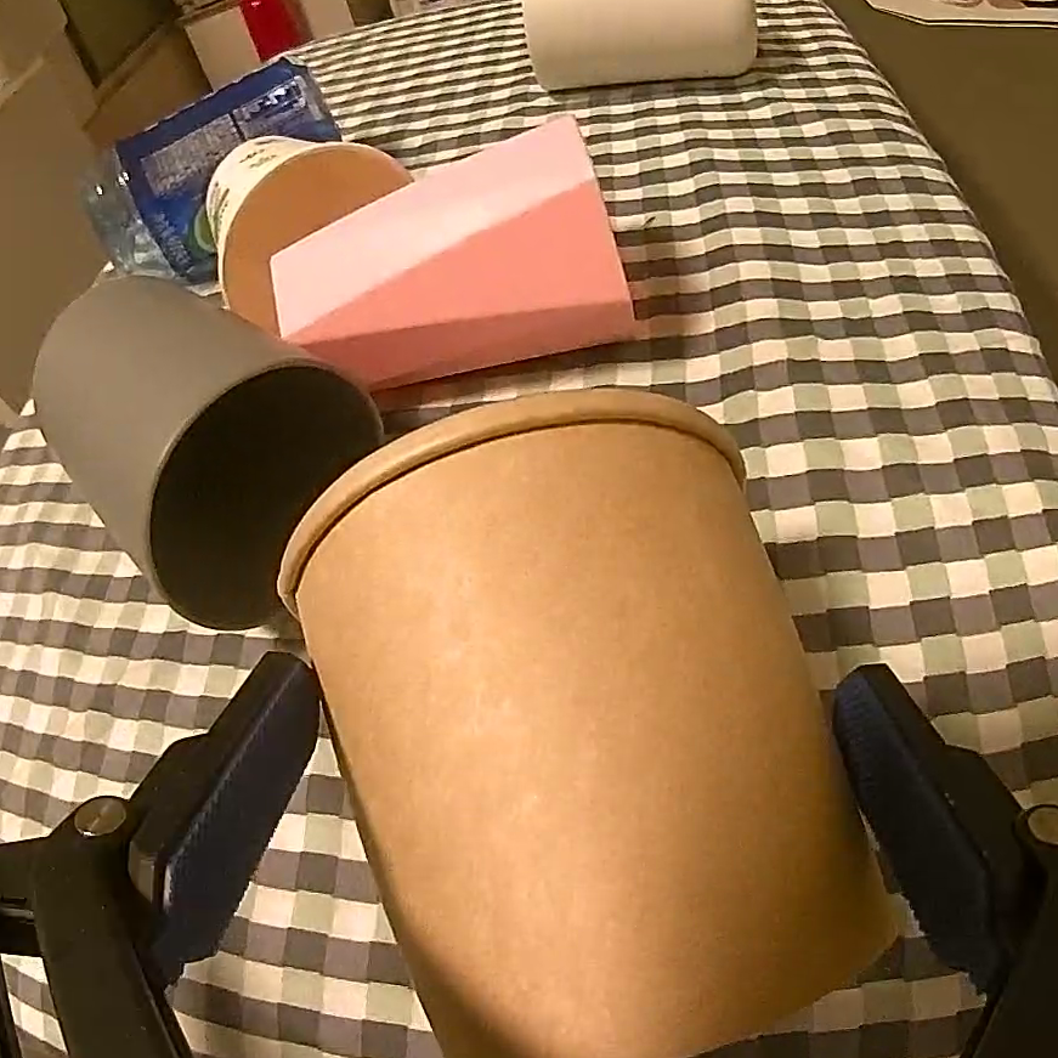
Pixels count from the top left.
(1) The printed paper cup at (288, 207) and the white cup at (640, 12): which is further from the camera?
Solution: The white cup, it's more distant.
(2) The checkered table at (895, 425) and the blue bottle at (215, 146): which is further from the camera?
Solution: The blue bottle, it's more distant.
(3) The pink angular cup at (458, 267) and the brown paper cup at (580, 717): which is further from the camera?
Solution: The pink angular cup, it's more distant.
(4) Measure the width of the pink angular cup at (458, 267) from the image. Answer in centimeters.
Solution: 5.6 centimeters
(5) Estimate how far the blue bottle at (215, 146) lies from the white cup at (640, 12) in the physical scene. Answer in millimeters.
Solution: 185 millimeters
